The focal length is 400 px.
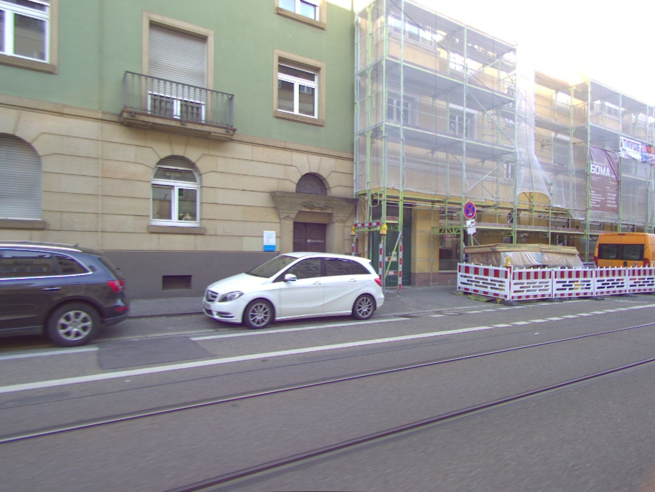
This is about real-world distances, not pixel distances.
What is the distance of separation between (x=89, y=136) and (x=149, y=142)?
1.42m

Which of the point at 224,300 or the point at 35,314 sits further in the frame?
the point at 224,300

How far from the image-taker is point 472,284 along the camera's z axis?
14.0 metres

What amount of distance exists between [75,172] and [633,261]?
797 inches

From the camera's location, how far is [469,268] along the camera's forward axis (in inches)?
554

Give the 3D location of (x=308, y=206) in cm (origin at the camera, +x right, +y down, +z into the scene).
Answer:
(-65, -125, 1333)

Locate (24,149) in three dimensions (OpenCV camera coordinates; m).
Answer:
(-7.35, -2.25, 9.61)

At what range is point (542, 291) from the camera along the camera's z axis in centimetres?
1391

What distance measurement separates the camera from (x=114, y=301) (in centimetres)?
692

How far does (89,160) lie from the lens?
10.1 metres

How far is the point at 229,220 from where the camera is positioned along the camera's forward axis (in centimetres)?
1205

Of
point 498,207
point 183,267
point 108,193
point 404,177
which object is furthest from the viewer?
point 498,207

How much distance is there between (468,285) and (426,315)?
516 cm

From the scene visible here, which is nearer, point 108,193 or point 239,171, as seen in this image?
point 108,193

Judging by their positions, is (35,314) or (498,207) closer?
(35,314)

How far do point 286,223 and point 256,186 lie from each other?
1486 mm

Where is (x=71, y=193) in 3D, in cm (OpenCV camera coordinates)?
(-639, -126, 989)

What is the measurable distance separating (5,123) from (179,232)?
4.58 metres

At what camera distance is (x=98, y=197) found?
10.2 meters

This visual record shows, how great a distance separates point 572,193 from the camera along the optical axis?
22560mm

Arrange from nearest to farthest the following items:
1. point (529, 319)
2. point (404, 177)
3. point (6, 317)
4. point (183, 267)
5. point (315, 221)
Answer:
point (6, 317), point (529, 319), point (183, 267), point (315, 221), point (404, 177)

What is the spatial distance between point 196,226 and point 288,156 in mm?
3767

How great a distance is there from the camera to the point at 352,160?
1419 cm
